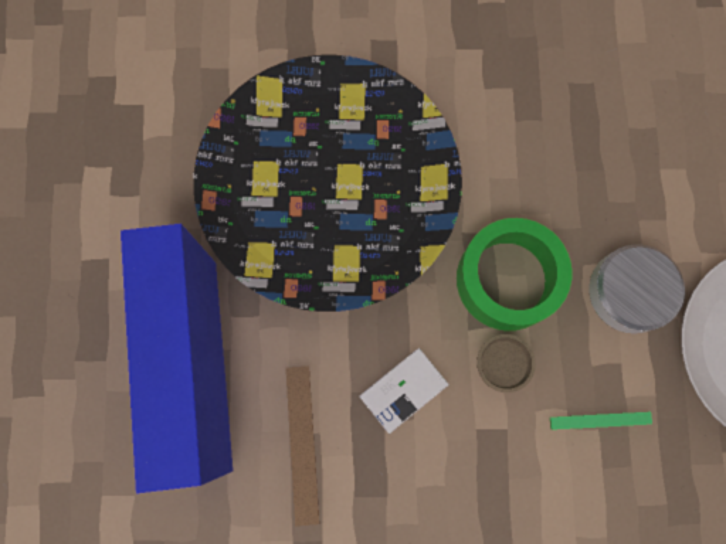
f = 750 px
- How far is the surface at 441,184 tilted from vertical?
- 63°.
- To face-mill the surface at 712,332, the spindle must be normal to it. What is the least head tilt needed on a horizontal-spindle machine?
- 90°.
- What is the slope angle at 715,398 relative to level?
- 34°.
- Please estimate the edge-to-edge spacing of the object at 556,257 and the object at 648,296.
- 0.030 m.
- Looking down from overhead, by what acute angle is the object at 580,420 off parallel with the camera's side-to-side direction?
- 3°.
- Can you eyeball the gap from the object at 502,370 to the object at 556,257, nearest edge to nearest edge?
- 0.005 m.
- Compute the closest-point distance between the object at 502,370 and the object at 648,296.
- 0.078 m.
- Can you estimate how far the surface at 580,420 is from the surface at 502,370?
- 0.088 m.
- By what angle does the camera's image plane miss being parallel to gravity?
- 79°.
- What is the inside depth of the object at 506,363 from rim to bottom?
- 0.011 m.
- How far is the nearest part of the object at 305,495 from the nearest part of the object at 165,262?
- 0.056 m.
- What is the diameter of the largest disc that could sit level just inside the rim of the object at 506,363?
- 0.050 m.
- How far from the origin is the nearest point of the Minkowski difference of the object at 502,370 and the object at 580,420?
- 0.039 m.
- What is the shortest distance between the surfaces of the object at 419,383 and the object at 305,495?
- 0.047 m.
